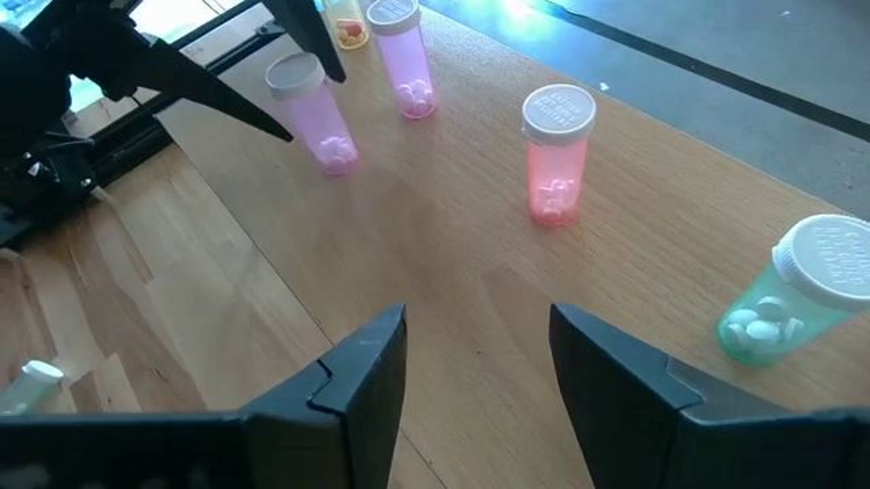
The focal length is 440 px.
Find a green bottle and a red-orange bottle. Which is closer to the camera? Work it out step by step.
Green bottle: at (797, 294), depth ≈ 12.1 cm
Red-orange bottle: at (556, 150), depth ≈ 16.4 cm
Compare the depths: 12.1 < 16.4
Answer: green bottle
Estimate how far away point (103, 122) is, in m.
0.570
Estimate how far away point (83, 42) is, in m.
0.170
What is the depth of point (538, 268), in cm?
19.6
